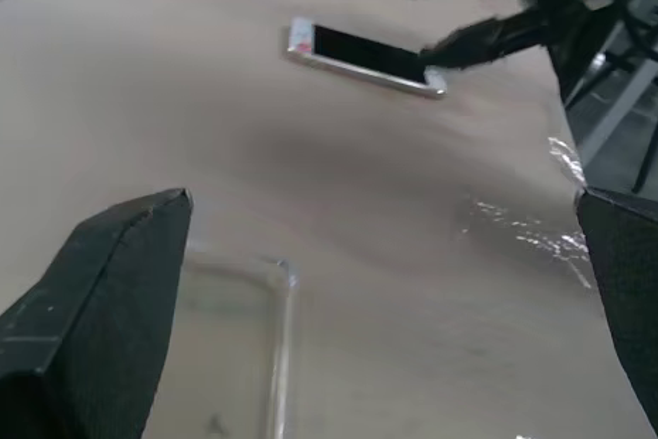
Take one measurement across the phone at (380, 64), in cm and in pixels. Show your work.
True size: about 11.6 cm
Edge pixels: (289, 36), (445, 84)
Size in the image = sqrt((445 - 289)^2 + (84 - 36)^2) = 163 px
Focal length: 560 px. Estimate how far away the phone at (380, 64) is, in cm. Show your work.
Distance = focal length * true size / size in the image = 560 * 11.6 / 163 = 39.9 cm
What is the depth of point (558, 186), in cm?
35.6
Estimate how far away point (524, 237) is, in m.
0.30
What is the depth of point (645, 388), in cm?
7.9
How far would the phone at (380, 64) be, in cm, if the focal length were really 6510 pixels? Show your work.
Distance = focal length * true size / size in the image = 6510 * 11.6 / 163 = 463.3 cm
